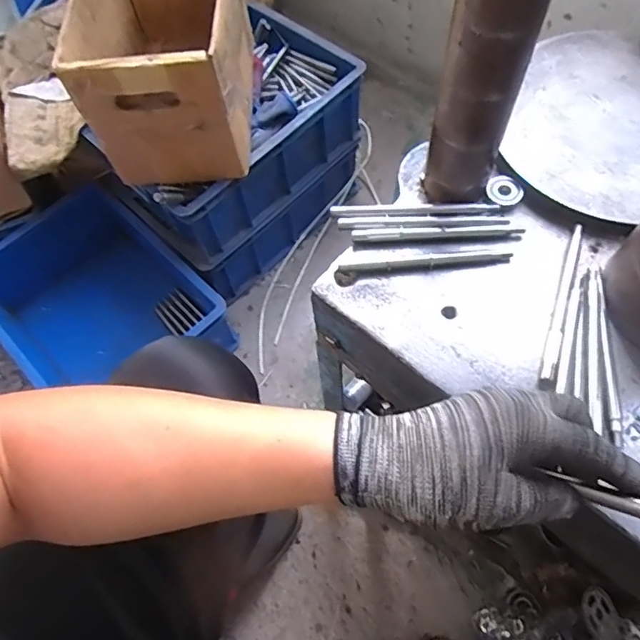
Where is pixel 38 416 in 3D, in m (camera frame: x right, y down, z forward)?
(-0.180, 0.062, 0.334)

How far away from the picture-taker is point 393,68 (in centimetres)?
118.5

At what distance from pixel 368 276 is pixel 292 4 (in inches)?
44.50

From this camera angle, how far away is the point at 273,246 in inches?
38.69

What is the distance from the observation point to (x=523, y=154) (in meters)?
0.523

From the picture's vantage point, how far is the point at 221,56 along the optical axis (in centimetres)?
61.1

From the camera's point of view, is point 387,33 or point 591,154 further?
point 387,33

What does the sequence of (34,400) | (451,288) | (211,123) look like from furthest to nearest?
(211,123), (451,288), (34,400)

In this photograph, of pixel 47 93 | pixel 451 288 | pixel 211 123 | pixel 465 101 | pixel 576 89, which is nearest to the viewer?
pixel 465 101

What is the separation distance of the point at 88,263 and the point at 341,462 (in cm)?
85.8

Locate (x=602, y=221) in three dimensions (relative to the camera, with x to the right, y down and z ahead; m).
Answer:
(0.269, -0.094, 0.496)

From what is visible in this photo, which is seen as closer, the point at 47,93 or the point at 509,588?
the point at 509,588

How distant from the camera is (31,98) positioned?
870 millimetres

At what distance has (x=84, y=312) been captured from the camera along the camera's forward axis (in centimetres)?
103.5

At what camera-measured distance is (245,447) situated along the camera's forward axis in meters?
0.321

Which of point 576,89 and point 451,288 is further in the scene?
point 576,89

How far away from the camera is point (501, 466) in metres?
0.289

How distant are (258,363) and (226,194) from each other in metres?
0.312

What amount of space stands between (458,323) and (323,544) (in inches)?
19.47

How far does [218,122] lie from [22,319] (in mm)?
593

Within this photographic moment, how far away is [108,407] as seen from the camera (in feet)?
1.109

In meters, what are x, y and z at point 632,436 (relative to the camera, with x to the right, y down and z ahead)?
(0.251, 0.093, 0.417)

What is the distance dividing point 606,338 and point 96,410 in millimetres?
405
